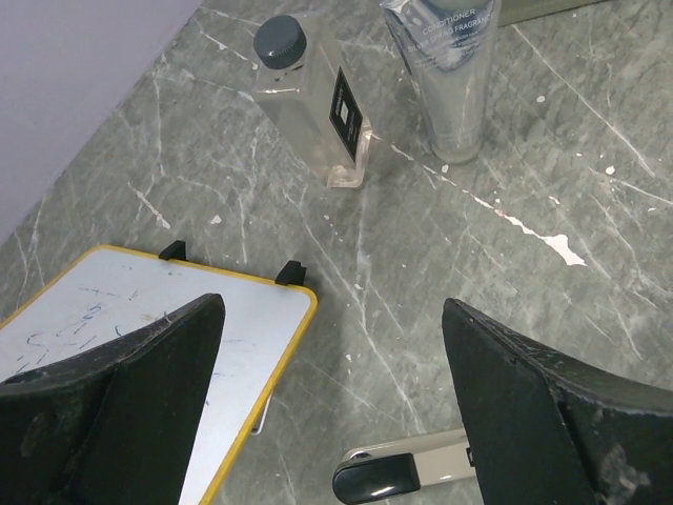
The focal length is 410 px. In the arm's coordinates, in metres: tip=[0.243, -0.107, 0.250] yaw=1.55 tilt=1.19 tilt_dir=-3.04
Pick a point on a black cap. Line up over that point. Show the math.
Black cap: pixel (279, 42)
Where the gripper would land: (421, 353)
Gap right in the picture ≈ -0.062 m
Gap up in the picture ≈ 0.194 m
Picture right, in the arm's axes = (cos(yaw), sin(yaw)) = (cos(1.55), sin(1.55)) = (0.021, 1.000)
Picture up, in the arm's axes = (-sin(yaw), cos(yaw)) = (-1.000, 0.021)
Move = gap right × picture right + gap up × picture up = -0.062 × (0.021, 1.000) + 0.194 × (-1.000, 0.021) = (-0.195, -0.058) m
Target = tip + move = (0.243, -0.107) + (-0.195, -0.058) = (0.048, -0.165) m
Length of the move = √((-0.195)² + (-0.058)²) = 0.203 m
Lined up to begin with (within 0.02 m)? 0.203 ≥ 0.02, so no
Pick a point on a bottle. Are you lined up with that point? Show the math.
Bottle: pixel (305, 94)
Where the gripper would land: (421, 353)
Gap right in the picture ≈ -0.053 m
Gap up in the picture ≈ 0.169 m
Picture right, in the arm's axes = (cos(yaw), sin(yaw)) = (cos(1.55), sin(1.55)) = (0.021, 1.000)
Picture up, in the arm's axes = (-sin(yaw), cos(yaw)) = (-1.000, 0.021)
Move = gap right × picture right + gap up × picture up = -0.053 × (0.021, 1.000) + 0.169 × (-1.000, 0.021) = (-0.170, -0.049) m
Target = tip + move = (0.243, -0.107) + (-0.170, -0.049) = (0.073, -0.156) m
Length of the move = √((-0.170)² + (-0.049)²) = 0.177 m
Lined up (within 0.02 m)? 0.177 ≥ 0.02, so no
